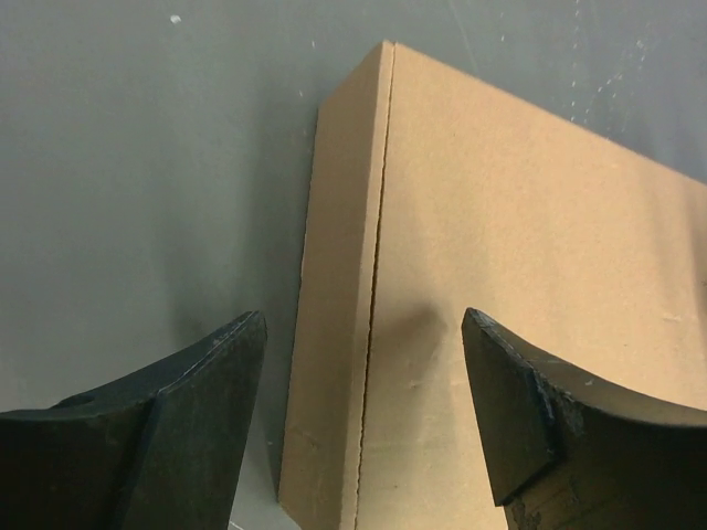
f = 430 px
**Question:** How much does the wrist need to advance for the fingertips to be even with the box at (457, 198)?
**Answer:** 4.5 cm more.

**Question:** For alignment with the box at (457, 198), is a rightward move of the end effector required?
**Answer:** yes

